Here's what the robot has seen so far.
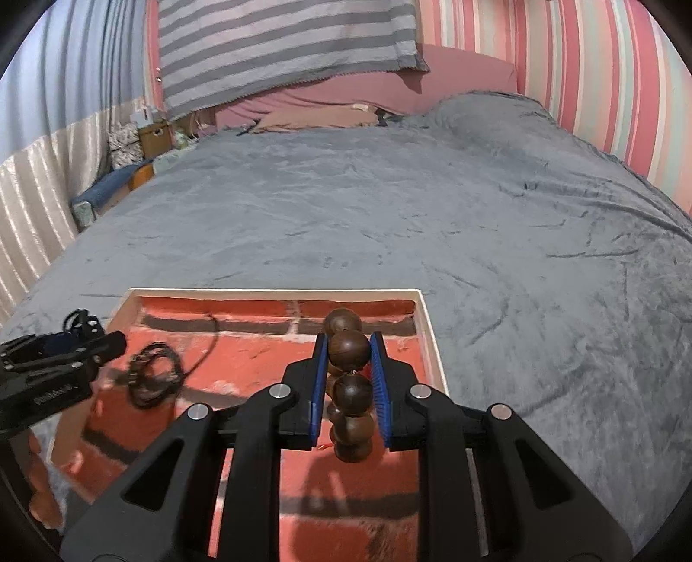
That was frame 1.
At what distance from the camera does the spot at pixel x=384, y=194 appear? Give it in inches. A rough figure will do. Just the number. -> 19
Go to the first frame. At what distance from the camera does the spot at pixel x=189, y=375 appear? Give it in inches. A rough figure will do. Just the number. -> 8
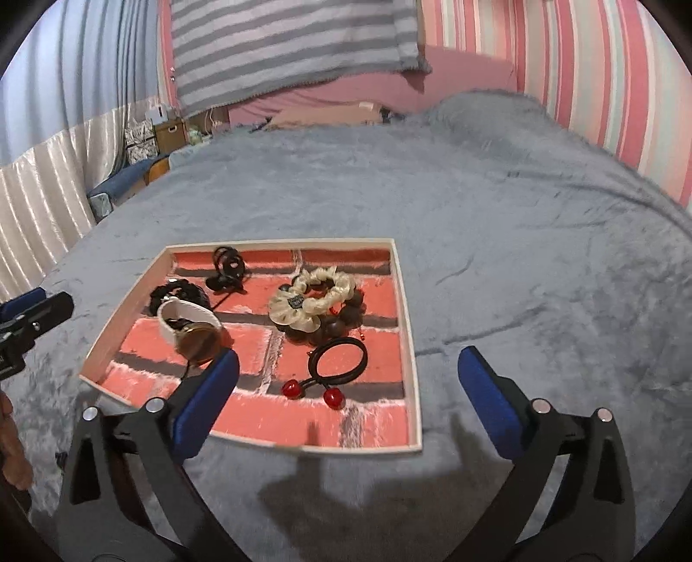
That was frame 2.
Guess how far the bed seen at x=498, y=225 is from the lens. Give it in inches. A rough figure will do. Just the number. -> 15
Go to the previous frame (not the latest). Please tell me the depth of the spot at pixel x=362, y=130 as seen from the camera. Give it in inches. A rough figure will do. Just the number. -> 41
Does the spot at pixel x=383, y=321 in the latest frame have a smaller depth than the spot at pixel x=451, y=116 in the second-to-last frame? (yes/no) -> Yes.
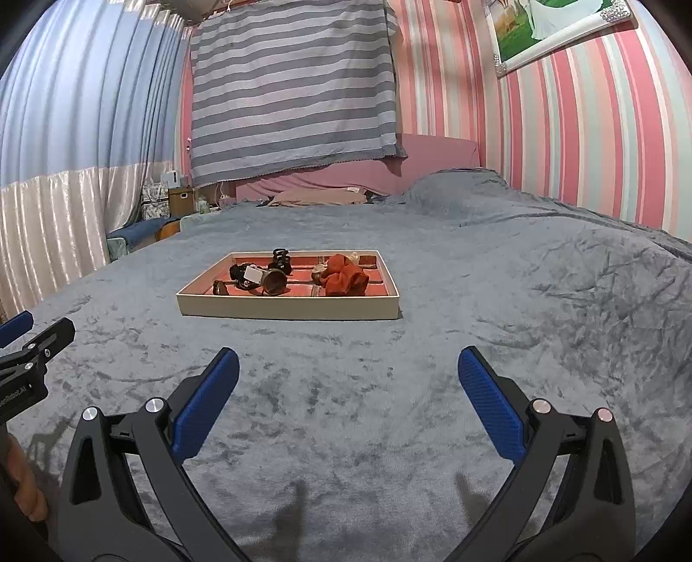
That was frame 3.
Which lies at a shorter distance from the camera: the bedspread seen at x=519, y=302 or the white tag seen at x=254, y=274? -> bedspread
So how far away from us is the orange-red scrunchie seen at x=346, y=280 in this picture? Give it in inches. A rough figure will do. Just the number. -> 15
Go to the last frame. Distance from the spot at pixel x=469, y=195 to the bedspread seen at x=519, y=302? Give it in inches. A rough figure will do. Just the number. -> 35
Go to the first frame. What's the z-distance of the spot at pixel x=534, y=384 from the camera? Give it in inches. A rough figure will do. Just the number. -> 7
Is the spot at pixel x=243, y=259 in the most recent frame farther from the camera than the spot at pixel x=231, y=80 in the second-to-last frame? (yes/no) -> No.
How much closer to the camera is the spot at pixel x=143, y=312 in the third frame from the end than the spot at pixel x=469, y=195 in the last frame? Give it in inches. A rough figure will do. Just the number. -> 32
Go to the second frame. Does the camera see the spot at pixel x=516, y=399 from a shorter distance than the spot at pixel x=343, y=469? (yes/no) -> Yes.
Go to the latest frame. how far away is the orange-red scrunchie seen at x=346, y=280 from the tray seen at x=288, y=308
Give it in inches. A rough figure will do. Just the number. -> 4
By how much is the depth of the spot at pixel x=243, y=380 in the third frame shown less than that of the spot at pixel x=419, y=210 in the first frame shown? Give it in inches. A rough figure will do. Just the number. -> 8
